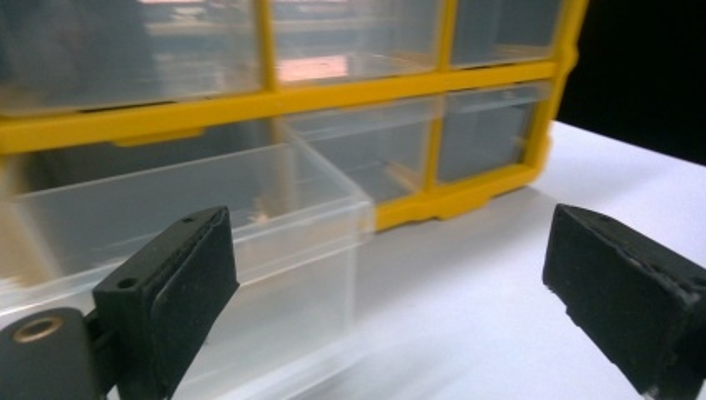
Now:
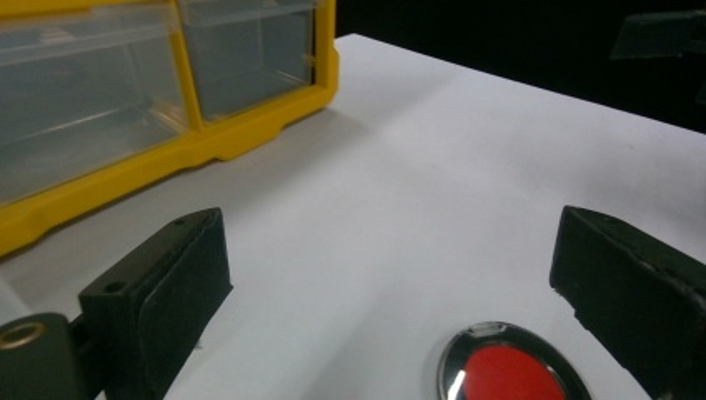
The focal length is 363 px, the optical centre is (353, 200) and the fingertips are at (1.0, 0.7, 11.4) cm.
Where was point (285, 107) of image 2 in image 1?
[497, 181]
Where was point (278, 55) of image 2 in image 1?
[495, 139]
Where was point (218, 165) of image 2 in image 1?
[435, 223]
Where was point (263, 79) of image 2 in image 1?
[479, 156]
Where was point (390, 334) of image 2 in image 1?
out of view
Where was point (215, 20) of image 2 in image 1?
[469, 108]
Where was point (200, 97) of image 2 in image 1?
[439, 166]
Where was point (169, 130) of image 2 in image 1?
[405, 189]
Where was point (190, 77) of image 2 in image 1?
[435, 150]
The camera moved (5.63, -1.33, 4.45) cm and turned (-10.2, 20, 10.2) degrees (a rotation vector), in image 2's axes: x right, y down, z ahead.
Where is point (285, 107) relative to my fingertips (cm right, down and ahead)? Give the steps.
Same point in image 1: (497, 181)
Lens distortion: small
Without the rotation = (497, 181) rotated by (10.2, -20, -10.2) degrees = (355, 105)
Disparity in x = 355 - 285 = 70 px
Pixels from centre = 355 - 353 = 2 px
Depth = (focal length * move right - pixels from centre * move ahead) / disparity = (363 * 5.63 - 2 * 4.45) / 70 = (2043.69 - 8.9) / 70 = 2034.79 / 70 = 29.1 cm
Right of the camera = (x - centre x) * depth / focal length = (285 - 353) * 29.1 / 363 = -5.5 cm
Down from the camera = (y - centre y) * depth / focal length = (107 - 200) * 29.1 / 363 = -7.5 cm
Offset = (right, down, depth) - fingertips = (-5.5, -7.5, 29.1) - (1.0, 0.7, 11.4) = (-6.5, -8.2, 17.7) cm
Between the fingers? no
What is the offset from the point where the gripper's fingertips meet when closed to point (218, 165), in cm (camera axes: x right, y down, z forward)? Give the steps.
Same point in image 1: (435, 223)
Lens distortion: small
Without the rotation = (435, 223) rotated by (10.2, -20, -10.2) degrees = (304, 155)
Disparity in x = 304 - 218 = 86 px
Pixels from centre = 304 - 353 = -49 px
Depth = (focal length * move right - pixels from centre * move ahead) / disparity = (363 * 5.63 - (-49) * 4.45) / 86 = (2043.69 - (-218.05)) / 86 = 2261.74 / 86 = 26.3 cm
Right of the camera = (x - centre x) * depth / focal length = (218 - 353) * 26.3 / 363 = -9.8 cm
Down from the camera = (y - centre y) * depth / focal length = (165 - 200) * 26.3 / 363 = -2.5 cm
Offset = (right, down, depth) - fingertips = (-9.8, -2.5, 26.3) - (1.0, 0.7, 11.4) = (-10.8, -3.2, 14.9) cm
Between the fingers? no
